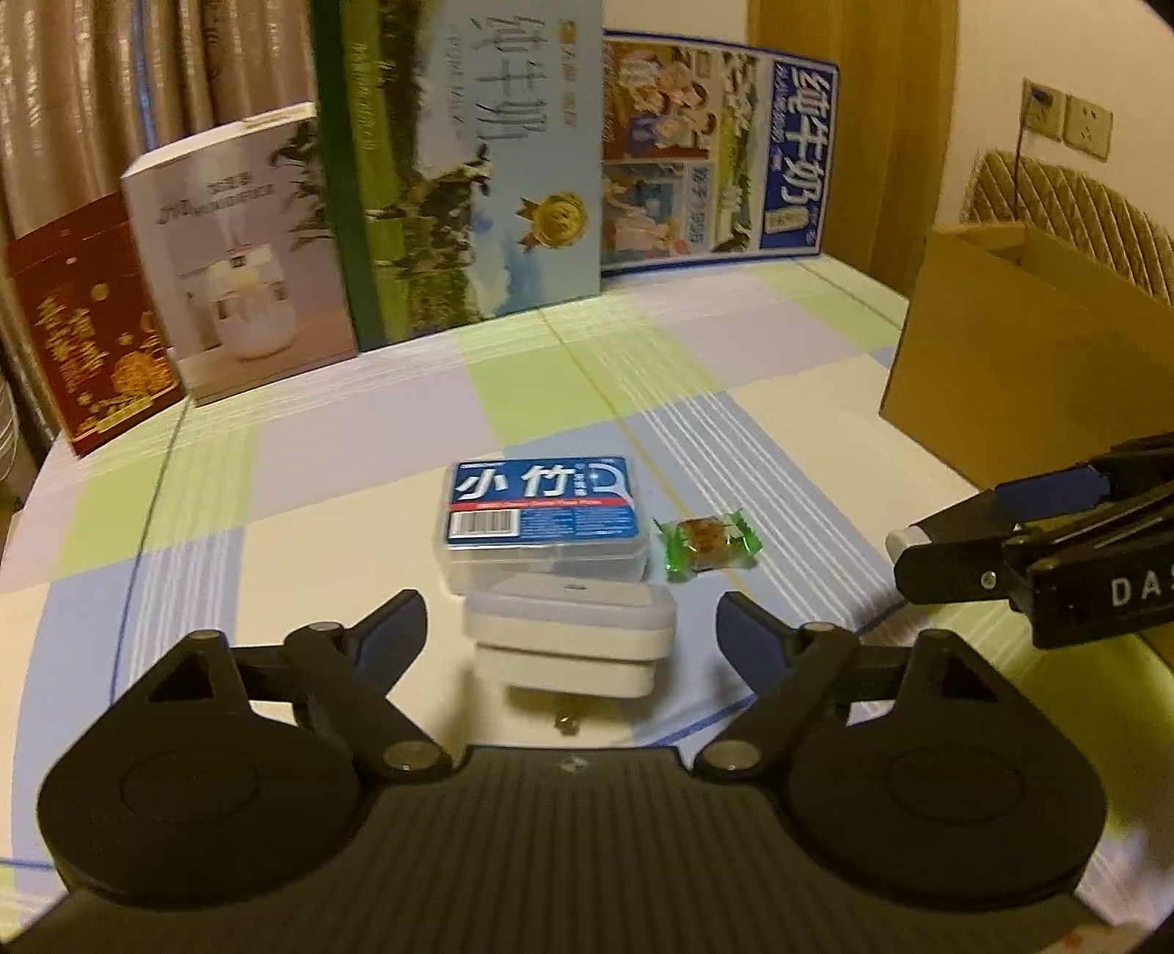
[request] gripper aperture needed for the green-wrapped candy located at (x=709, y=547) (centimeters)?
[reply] I'd say 2.3 cm.
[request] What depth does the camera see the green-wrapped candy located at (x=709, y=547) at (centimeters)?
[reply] It's about 22.1 cm away.
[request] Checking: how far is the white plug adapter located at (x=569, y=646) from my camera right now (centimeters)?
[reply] Estimated at 14.7 cm.
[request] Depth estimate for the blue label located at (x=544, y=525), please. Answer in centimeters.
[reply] Maybe 20.8 cm.
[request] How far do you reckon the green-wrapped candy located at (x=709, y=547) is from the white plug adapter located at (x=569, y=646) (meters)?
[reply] approx 0.095 m
